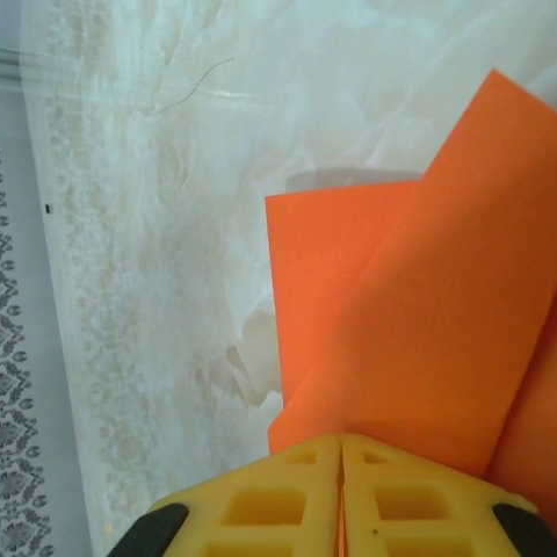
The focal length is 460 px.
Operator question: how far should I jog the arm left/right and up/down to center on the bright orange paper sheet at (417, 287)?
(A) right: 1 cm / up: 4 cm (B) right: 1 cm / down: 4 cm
A
